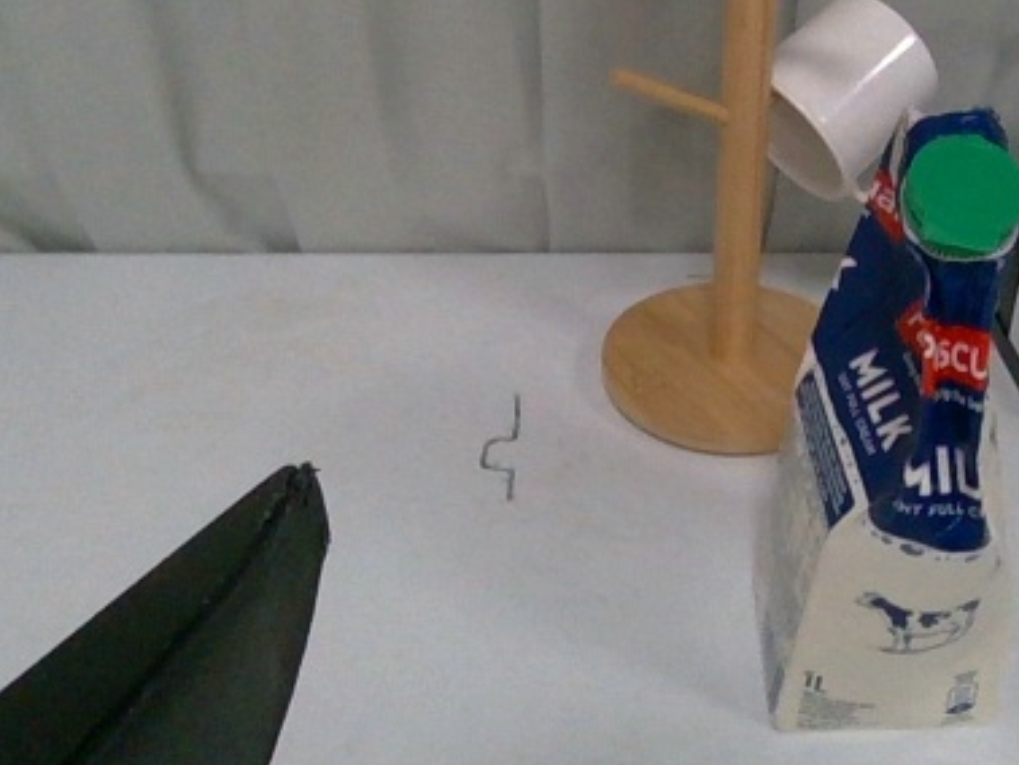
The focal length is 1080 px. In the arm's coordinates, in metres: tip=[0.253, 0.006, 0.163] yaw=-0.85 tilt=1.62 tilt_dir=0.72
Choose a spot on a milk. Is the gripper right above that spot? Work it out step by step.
Milk: pixel (896, 453)
Where the gripper would land: below the image
Gap right in the image: about 0.065 m
Gap up in the image: about 0.162 m
Image right, in the arm's axes = (cos(yaw), sin(yaw)) = (cos(-0.85), sin(-0.85)) = (0.660, -0.751)
Image up, in the arm's axes = (-sin(yaw), cos(yaw)) = (0.751, 0.660)
Move = gap right * image right + gap up * image up = 0.065 * (0.660, -0.751) + 0.162 * (0.751, 0.660) = (0.165, 0.058) m
Target = tip + move = (0.253, 0.006) + (0.165, 0.058) = (0.418, 0.064) m
Distance to move = sqrt(0.165^2 + 0.058^2) = 0.175 m
Lined up (within 0.02 m)? 0.175 >= 0.02, so no
